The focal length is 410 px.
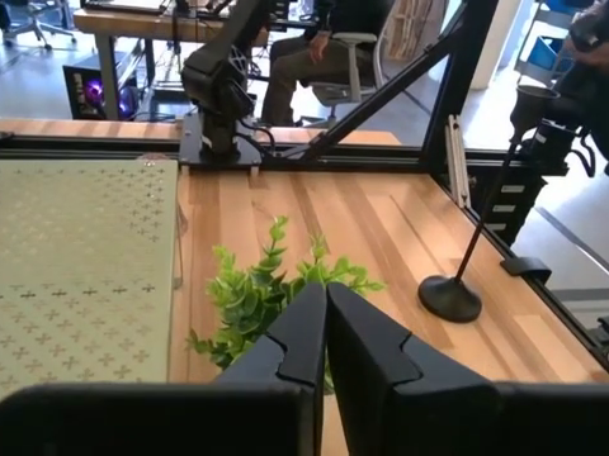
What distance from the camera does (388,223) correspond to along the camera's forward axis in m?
0.623

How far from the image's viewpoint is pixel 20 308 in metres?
0.224

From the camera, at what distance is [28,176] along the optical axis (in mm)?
335

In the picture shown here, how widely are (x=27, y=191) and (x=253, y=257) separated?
10.27 inches

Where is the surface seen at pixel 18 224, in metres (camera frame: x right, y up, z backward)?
(-0.203, 0.002, -0.282)

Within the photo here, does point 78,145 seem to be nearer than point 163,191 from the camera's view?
No

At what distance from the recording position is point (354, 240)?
57.6 centimetres

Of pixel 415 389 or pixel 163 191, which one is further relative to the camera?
pixel 163 191

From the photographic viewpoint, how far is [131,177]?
35.3 centimetres

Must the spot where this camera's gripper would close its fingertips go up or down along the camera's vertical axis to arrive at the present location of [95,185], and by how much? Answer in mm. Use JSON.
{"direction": "up", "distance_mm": 56}

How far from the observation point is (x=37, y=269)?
0.820 ft

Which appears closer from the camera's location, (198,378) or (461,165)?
(198,378)

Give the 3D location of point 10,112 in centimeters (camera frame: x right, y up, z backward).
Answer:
(-210.9, 83.4, -285.3)

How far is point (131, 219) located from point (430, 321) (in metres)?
0.331

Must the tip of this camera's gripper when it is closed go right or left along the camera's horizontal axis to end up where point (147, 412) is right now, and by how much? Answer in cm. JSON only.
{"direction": "left", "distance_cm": 1.9}

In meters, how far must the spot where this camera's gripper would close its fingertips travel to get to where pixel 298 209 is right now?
0.520

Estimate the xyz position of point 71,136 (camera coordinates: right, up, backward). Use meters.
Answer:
(-0.405, 0.160, -0.697)

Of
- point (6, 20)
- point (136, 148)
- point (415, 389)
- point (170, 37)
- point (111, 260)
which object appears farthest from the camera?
point (6, 20)

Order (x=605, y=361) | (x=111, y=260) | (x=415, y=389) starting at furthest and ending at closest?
(x=605, y=361), (x=111, y=260), (x=415, y=389)

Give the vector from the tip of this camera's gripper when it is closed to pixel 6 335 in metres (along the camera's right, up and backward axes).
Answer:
(-0.163, -0.037, -0.100)

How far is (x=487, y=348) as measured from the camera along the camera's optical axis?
43.7 cm

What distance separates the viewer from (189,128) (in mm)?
764

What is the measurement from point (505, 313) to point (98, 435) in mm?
524

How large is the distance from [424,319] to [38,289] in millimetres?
374

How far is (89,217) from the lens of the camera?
0.301 metres

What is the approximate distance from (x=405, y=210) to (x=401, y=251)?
0.384 ft

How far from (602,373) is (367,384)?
479 mm
